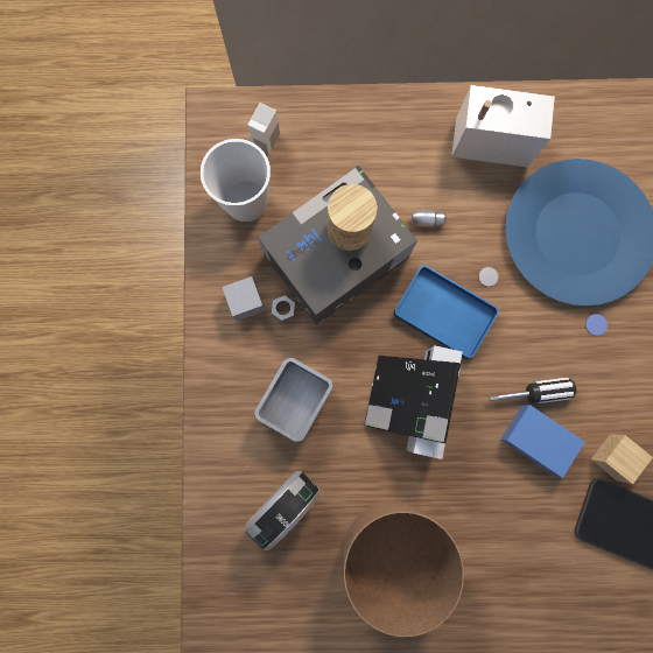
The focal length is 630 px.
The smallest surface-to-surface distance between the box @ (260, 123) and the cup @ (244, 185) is 3.0 centimetres.
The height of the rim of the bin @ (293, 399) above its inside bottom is 4.4 centimetres.
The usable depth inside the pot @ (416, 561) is 9.4 centimetres.
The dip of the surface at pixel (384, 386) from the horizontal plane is 50 deg.
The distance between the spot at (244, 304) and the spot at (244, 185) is 15.4 centimetres.
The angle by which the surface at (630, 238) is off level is 22 deg.
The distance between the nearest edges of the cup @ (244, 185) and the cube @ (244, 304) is 7.0 centimetres.
